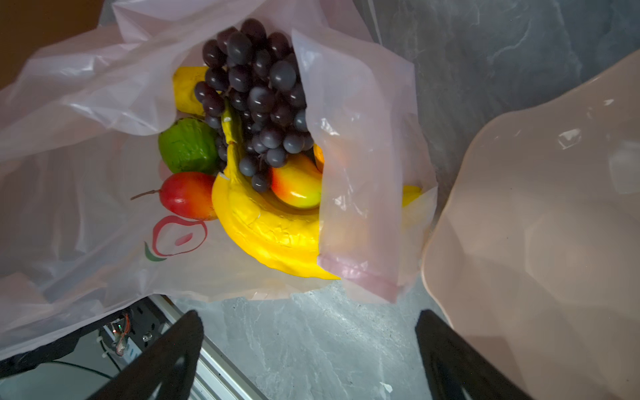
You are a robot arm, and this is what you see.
Prompt: I want to touch the green lime. How should I move, in my own frame?
A) 0.135 m left, 0.023 m down, 0.187 m forward B) 0.135 m right, 0.023 m down, 0.187 m forward C) 0.135 m left, 0.023 m up, 0.187 m forward D) 0.135 m right, 0.023 m up, 0.187 m forward
Response: C)

Prompt: Measure how far the plastic bag near (94, 250) is from the gripper's fingertips.
A) 0.380 m B) 0.216 m C) 0.123 m D) 0.669 m
Response: B)

Prompt: Relative to the gripper, is the green-to-orange oblong fruit near (296, 179) on the left?
A) Yes B) No
Response: A)

Prompt: I need the approach-axis distance from the fingertips to the green-to-orange oblong fruit near (296, 179).
A) 0.126 m B) 0.257 m C) 0.525 m
Response: A)

